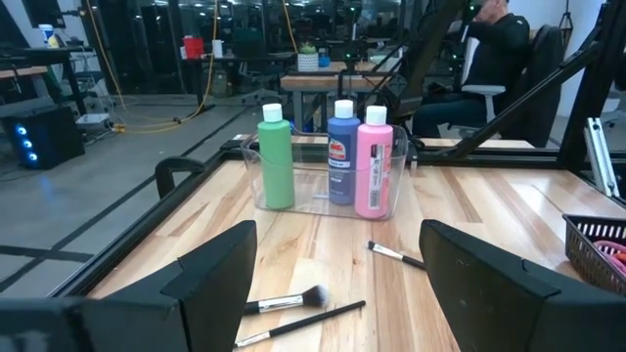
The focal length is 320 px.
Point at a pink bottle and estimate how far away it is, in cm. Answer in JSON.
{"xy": [375, 136], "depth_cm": 42.2}
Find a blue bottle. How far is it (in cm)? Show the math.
Pixel: (344, 123)
Edge pixels: (344, 100), (344, 204)
Size in pixels = 204 - 100 = 104 px
Real size ≈ 15.6 cm
Depth = focal length * real size / size in pixels = 320 * 15.6 / 104 = 48.0 cm
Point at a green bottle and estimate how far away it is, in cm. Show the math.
Pixel: (275, 127)
Edge pixels: (272, 103), (279, 208)
Size in pixels = sqrt((279 - 272)^2 + (208 - 103)^2) = 105 px
Real size ≈ 16.4 cm
Depth = focal length * real size / size in pixels = 320 * 16.4 / 105 = 50.0 cm
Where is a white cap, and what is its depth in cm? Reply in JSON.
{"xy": [377, 111], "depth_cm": 42.9}
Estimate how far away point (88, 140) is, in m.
3.42
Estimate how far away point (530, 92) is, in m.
0.59
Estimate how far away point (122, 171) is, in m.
2.73
